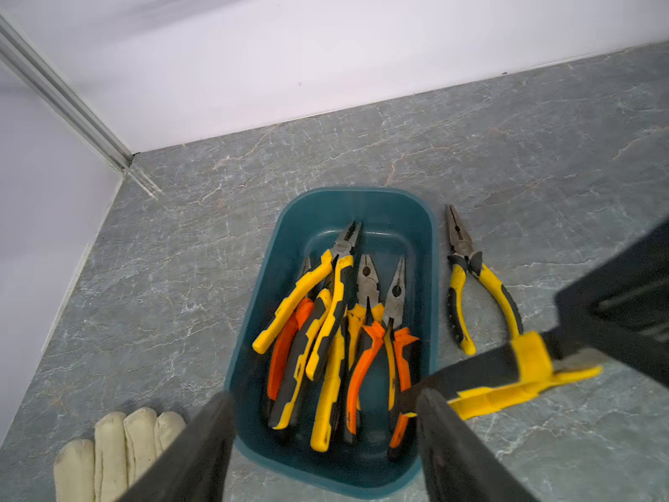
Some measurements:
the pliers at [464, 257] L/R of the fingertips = right
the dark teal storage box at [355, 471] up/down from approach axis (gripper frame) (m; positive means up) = -0.155
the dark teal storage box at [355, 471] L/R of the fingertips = right
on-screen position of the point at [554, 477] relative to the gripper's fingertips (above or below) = below
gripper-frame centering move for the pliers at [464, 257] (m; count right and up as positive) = 0.154, -0.056
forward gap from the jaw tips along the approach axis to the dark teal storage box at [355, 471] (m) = 0.059
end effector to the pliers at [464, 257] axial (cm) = 20.1
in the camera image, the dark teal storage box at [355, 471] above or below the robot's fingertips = below
